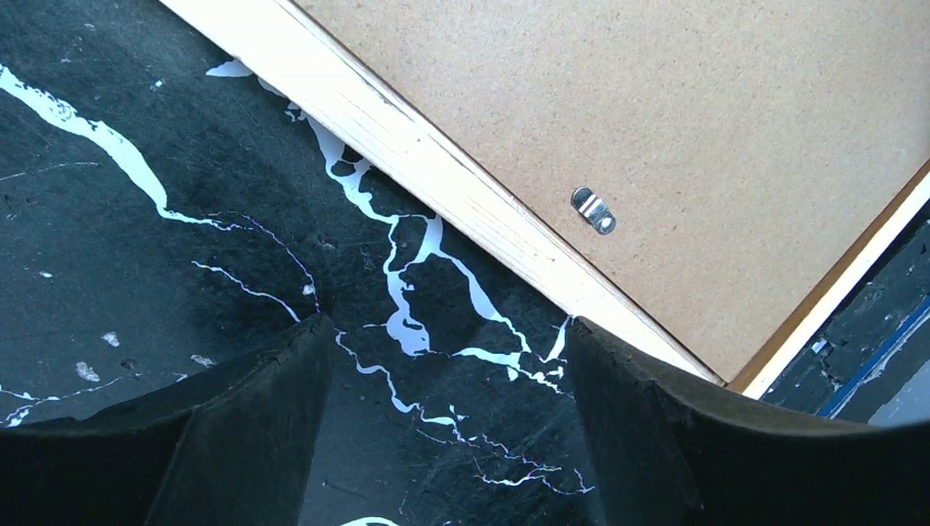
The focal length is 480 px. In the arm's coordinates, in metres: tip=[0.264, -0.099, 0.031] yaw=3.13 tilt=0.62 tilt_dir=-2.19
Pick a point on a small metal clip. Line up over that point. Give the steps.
Small metal clip: at (589, 205)
Going straight down, the gripper lands at: (432, 304)
Gap right in the picture ~ 0.052 m
Gap up in the picture ~ 0.033 m
Picture right, in the arm's axes = (cos(yaw), sin(yaw)) = (cos(3.13), sin(3.13)) = (-1.000, 0.012)
Picture up, in the arm's axes = (-sin(yaw), cos(yaw)) = (-0.012, -1.000)
Move = gap right * picture right + gap up * picture up = 0.052 * (-1.000, 0.012) + 0.033 * (-0.012, -1.000) = (-0.052, -0.032) m
New position = tip + move = (0.264, -0.099) + (-0.052, -0.032) = (0.212, -0.131) m
Distance to move = sqrt((-0.052)**2 + (-0.032)**2) = 0.061 m
Lined up to begin with (within 0.02 m)? 0.061 >= 0.02, so no
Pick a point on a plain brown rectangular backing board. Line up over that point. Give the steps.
Plain brown rectangular backing board: at (734, 114)
Going straight down, the gripper lands at: (432, 304)
Gap right in the picture ~ 0.110 m
Gap up in the picture ~ 0.061 m
Picture right, in the arm's axes = (cos(yaw), sin(yaw)) = (cos(3.13), sin(3.13)) = (-1.000, 0.012)
Picture up, in the arm's axes = (-sin(yaw), cos(yaw)) = (-0.012, -1.000)
Move = gap right * picture right + gap up * picture up = 0.110 * (-1.000, 0.012) + 0.061 * (-0.012, -1.000) = (-0.111, -0.060) m
New position = tip + move = (0.264, -0.099) + (-0.111, -0.060) = (0.153, -0.159) m
Distance to move = sqrt((-0.111)**2 + (-0.060)**2) = 0.126 m
Lined up to begin with (within 0.02 m)? 0.126 >= 0.02, so no
